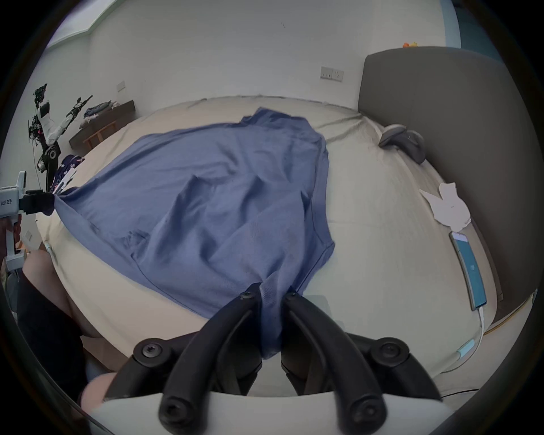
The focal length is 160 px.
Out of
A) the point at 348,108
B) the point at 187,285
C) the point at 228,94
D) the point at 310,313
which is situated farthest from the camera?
the point at 228,94

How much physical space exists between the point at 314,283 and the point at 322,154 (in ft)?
0.807

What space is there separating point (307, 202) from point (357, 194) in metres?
0.093

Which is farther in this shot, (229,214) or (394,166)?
(394,166)

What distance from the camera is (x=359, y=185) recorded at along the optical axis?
0.243 m

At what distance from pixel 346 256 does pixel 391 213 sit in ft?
0.397

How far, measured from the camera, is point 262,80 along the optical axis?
949 millimetres

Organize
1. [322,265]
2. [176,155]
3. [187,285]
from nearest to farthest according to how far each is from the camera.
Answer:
[187,285] → [322,265] → [176,155]

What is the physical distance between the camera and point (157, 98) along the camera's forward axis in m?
1.030

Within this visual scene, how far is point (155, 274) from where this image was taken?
12.9cm

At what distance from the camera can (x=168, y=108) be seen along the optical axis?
1.021m

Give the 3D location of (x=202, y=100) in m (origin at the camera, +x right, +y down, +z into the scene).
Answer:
(-0.573, -0.964, 1.018)

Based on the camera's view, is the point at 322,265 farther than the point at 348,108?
No

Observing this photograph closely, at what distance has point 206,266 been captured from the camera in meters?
0.141

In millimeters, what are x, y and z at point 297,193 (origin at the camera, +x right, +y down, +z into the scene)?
(32, -31, 200)

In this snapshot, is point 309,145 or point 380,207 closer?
point 380,207

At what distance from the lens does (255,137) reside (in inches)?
13.93

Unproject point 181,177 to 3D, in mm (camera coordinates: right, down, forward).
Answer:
(-154, -68, 240)

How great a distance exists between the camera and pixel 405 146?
39.2 centimetres

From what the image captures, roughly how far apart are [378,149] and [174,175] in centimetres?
52.0

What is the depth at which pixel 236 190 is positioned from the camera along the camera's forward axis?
8.34 inches

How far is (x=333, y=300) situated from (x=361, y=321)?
0.037 m

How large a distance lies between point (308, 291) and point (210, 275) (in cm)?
9.1
